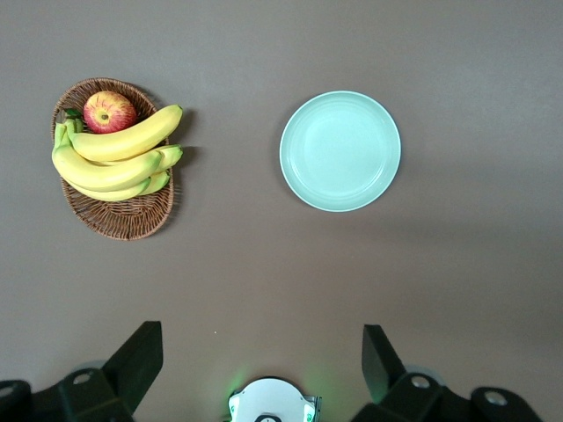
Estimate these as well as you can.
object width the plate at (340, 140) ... 19.9 centimeters
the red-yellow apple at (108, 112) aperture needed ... 7.5 centimeters
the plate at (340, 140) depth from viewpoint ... 57.9 centimeters
